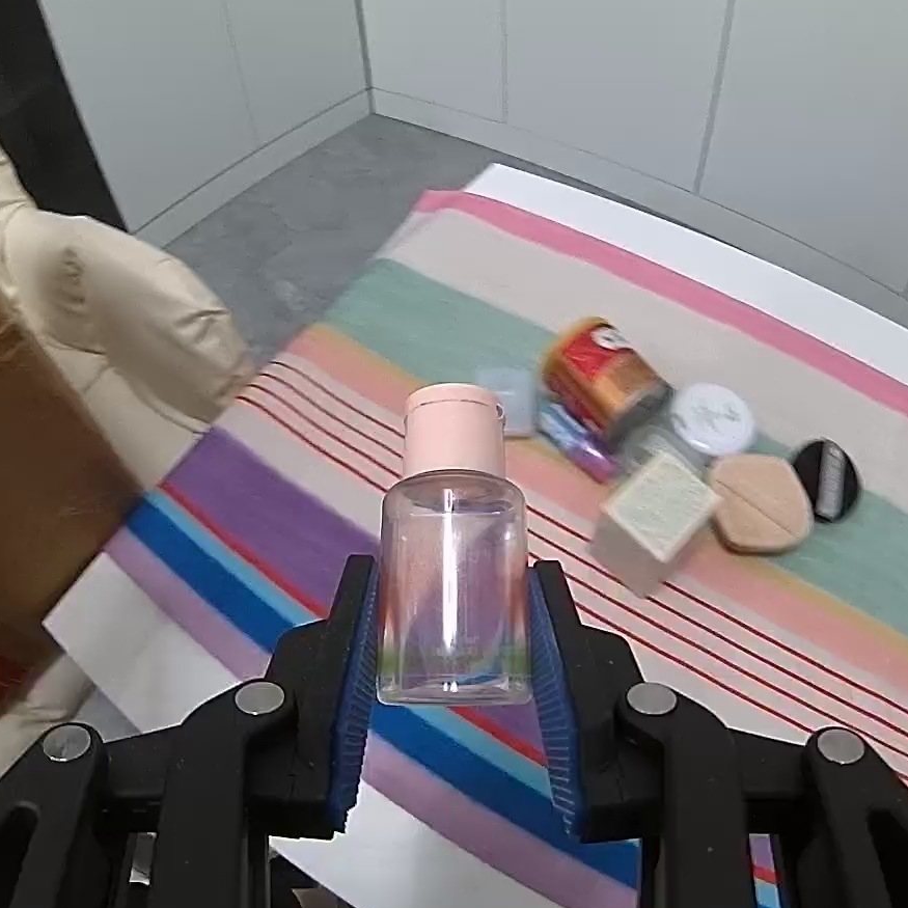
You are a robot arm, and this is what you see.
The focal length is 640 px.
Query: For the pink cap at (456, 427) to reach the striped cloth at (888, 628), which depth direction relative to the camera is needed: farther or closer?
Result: farther
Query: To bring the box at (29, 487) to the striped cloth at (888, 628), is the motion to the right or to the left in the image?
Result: right
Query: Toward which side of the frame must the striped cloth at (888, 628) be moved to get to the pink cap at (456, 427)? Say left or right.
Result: left
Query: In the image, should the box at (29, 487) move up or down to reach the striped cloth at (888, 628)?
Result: down
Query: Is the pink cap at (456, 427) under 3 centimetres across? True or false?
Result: true
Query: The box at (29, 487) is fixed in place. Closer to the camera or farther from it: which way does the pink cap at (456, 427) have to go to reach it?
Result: farther
